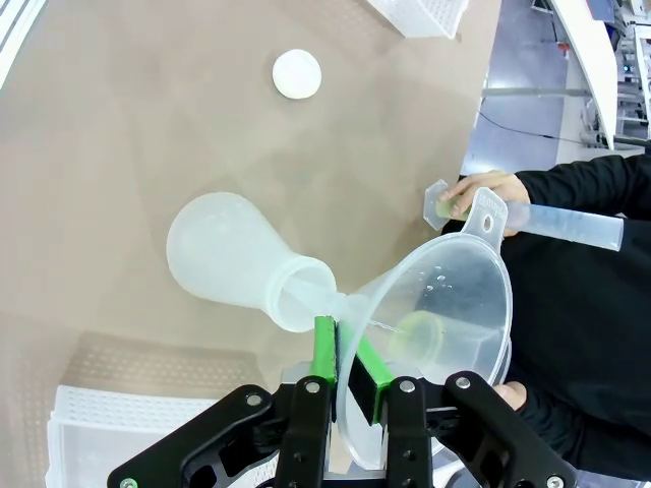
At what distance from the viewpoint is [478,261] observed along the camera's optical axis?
17.1 centimetres

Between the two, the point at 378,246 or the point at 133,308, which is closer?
the point at 133,308

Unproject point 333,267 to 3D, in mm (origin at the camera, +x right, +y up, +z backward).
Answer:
(7, -23, -451)

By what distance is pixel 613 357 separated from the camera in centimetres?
41.5

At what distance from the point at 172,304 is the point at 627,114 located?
5.885 m

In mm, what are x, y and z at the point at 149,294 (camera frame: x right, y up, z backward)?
(-171, -43, -323)

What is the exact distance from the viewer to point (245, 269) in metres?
0.243

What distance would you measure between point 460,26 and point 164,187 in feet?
1.734

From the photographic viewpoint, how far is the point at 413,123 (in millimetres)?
486

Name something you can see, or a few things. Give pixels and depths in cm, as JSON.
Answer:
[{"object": "funnel", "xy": [436, 306], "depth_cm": 19.9}]

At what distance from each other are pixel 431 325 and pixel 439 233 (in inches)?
15.56

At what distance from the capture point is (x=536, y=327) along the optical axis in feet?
1.686

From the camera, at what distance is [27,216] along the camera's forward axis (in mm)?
240

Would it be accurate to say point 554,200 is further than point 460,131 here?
No

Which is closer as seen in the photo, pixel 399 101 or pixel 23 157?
pixel 23 157

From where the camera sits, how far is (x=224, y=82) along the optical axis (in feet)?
1.065

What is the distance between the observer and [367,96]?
43.0 centimetres

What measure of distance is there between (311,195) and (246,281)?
194 millimetres
